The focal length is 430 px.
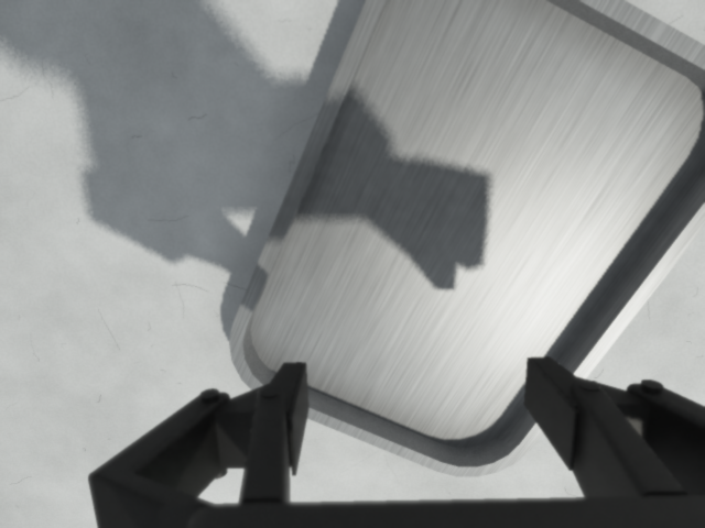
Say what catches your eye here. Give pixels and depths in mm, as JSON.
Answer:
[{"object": "tray", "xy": [476, 217], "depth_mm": 158}]

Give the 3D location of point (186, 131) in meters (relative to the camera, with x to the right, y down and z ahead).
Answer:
(-0.060, -0.048, 0.156)

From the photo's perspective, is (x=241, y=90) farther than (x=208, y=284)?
No

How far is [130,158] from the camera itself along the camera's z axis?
0.16 m

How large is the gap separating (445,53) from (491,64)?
0.051ft

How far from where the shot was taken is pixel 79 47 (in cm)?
14.8

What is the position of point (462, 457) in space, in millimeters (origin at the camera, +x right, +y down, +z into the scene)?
(48, 84, 188)

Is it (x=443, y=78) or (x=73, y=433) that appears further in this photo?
(x=73, y=433)

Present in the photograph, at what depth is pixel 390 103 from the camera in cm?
14.7

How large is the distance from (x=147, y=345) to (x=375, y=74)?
0.14m

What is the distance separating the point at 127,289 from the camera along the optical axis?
178 mm

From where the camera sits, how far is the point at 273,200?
0.535ft

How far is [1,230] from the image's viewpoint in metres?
0.17

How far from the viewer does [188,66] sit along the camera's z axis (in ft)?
0.49

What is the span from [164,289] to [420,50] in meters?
0.13

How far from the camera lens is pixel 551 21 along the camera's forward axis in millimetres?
136

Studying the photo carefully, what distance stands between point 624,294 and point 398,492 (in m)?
0.14

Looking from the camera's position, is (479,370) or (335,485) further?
(335,485)
